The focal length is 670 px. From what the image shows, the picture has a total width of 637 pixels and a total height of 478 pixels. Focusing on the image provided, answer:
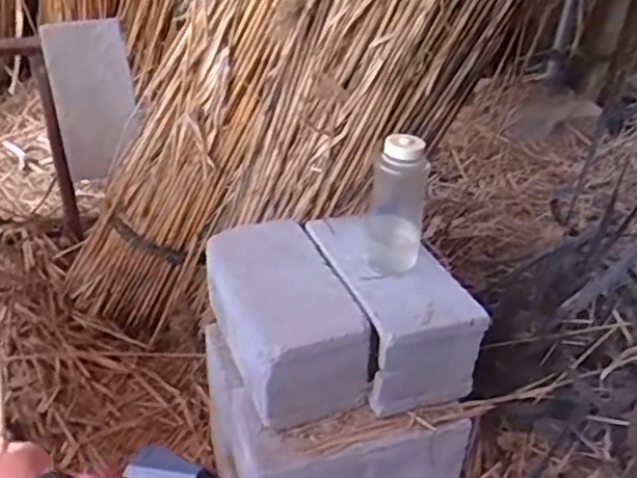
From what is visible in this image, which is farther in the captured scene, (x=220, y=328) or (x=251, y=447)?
(x=220, y=328)

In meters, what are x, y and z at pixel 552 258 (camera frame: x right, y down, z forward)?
(0.579, 0.048, 1.666)

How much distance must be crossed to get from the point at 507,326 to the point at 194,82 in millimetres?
1004

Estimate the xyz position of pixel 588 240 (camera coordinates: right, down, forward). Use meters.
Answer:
(0.644, 0.004, 1.606)

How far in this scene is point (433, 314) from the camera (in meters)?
1.159

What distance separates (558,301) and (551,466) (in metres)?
0.457

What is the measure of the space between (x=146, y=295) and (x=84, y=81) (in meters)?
0.598

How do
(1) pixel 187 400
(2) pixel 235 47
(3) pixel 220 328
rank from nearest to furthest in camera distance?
(3) pixel 220 328
(2) pixel 235 47
(1) pixel 187 400

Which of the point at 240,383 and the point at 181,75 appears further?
the point at 181,75

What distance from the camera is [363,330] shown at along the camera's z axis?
113.0cm

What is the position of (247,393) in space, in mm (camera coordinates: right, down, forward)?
(-127, 276, 1206)

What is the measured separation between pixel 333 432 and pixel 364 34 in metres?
0.703

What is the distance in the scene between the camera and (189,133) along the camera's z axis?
63.59 inches

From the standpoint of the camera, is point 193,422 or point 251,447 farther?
point 193,422

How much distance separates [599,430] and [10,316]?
1552 millimetres

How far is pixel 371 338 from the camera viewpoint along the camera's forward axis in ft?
3.734

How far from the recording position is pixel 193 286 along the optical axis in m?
1.768

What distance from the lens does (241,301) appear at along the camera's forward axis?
118.9 cm

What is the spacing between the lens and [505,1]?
1.400 metres

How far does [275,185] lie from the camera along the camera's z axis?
1.460 m

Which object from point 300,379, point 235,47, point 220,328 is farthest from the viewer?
point 235,47

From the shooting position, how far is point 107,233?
1.840 m

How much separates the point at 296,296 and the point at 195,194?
1.930 ft
